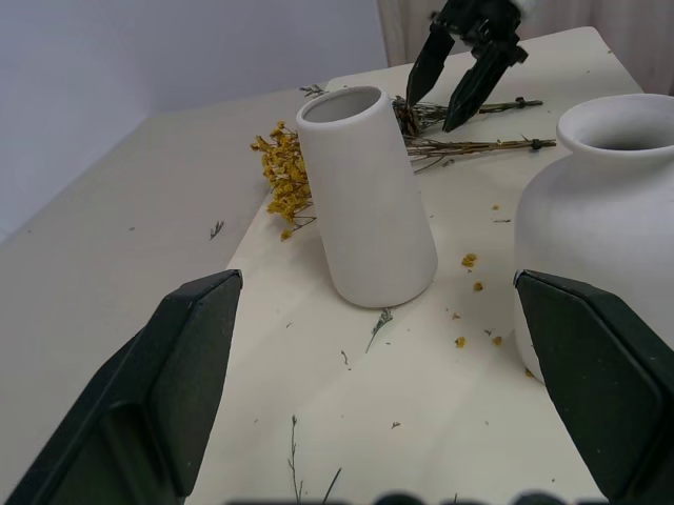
| which nearer the spot at 320,462 or the spot at 629,468 | The spot at 629,468 |
| distance from camera to the spot at 373,404 | 24.0 cm |
| range the spot at 623,262 to the spot at 373,404 | 14.9 cm |
| farther target (the spot at 623,262, the spot at 10,448) | The spot at 10,448 |
| camera depth of the spot at 263,318 | 31.8 cm |
| the spot at 17,363 z-depth | 35.3 cm |
